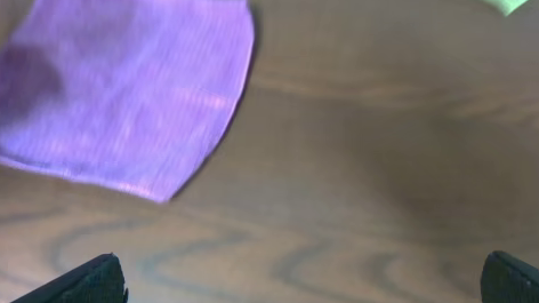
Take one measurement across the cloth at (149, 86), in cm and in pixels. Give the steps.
Actual size ~ 31.0 cm
Endpoints: (0, 50), (236, 107)
Size in pixels = sqrt((236 - 0)**2 + (107 - 50)**2) = 243 px
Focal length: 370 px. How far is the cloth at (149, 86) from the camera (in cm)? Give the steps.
Depth = focal length * actual size / size in pixels = 370 * 31.0 / 243 = 47.2 cm
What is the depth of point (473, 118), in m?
0.47
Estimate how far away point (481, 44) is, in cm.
52.1
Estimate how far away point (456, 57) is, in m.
0.51
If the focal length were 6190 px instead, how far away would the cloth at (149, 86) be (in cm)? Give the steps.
Depth = focal length * actual size / size in pixels = 6190 * 31.0 / 243 = 789.7 cm
